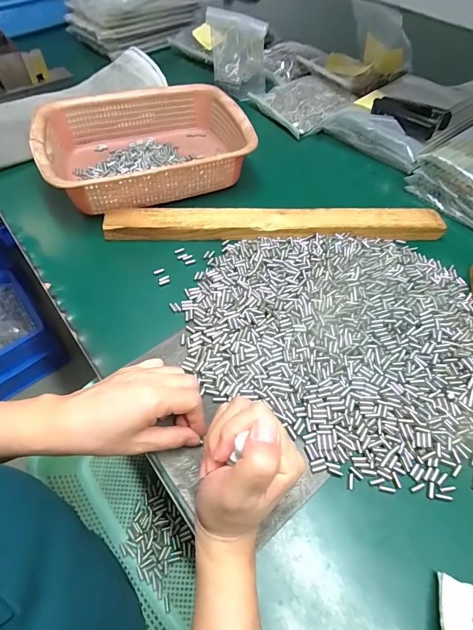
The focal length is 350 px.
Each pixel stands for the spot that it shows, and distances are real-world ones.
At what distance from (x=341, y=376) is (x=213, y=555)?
0.20m

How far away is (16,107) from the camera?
625mm

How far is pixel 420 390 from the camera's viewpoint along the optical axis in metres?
0.34

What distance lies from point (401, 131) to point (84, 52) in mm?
819

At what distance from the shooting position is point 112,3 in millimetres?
728

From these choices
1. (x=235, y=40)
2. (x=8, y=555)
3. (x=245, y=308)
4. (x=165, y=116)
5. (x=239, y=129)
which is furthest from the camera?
(x=235, y=40)

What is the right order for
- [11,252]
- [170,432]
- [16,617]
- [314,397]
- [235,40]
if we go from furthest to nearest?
[11,252] → [235,40] → [314,397] → [170,432] → [16,617]

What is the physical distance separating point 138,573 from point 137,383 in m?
0.24

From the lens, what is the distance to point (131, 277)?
48.0cm

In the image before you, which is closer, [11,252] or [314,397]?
[314,397]

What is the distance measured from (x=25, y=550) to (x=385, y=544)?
0.25 meters

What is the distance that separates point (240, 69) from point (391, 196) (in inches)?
15.19

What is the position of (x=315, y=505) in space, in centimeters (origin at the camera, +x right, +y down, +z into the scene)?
(6.6, 16.0, 29.0)

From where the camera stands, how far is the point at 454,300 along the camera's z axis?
1.300ft

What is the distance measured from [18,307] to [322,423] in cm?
109.5

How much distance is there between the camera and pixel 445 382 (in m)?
0.34

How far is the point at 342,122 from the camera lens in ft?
1.96

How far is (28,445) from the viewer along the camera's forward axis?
0.854 feet

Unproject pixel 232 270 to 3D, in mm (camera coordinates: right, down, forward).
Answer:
(-5, -54, 426)

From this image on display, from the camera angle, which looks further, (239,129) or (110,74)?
(110,74)

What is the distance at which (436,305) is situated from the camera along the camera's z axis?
0.38 meters

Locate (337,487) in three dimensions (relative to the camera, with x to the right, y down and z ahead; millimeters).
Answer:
(87, 148, 299)

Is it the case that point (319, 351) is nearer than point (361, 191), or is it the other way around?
point (319, 351)
